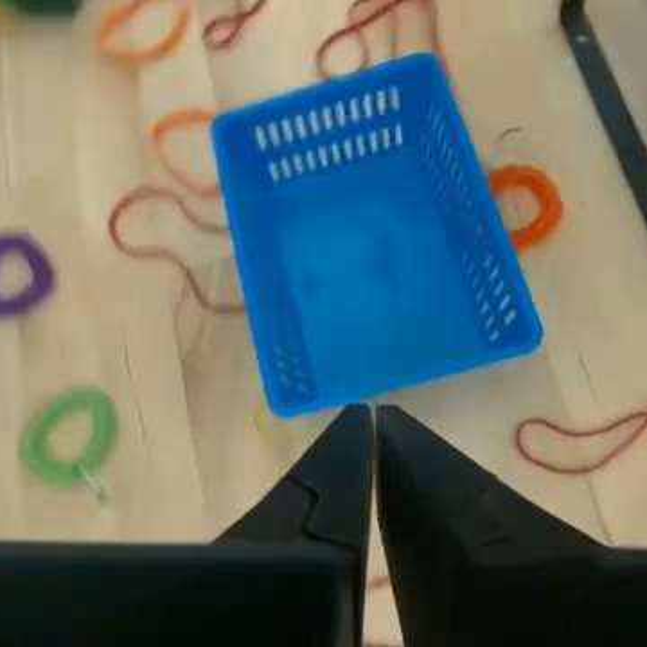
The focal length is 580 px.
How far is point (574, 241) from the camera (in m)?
0.297
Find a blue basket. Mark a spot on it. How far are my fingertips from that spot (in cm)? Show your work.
Where the fingertips would meet: at (382, 426), depth ≈ 10.9 cm
Blue basket: at (389, 295), depth ≈ 30.4 cm
Ahead = object depth - fingertip depth = 30.4 - 10.9 = 19.5 cm
Right of the fingertips ≈ 2.2 cm
Down from the fingertips ≈ -3.5 cm
Straight-line distance = √(ahead² + right² + down²) = √(19.5² + 2.2² + (-3.5)²) = 19.9 cm
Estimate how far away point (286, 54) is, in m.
0.353
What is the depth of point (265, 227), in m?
0.305
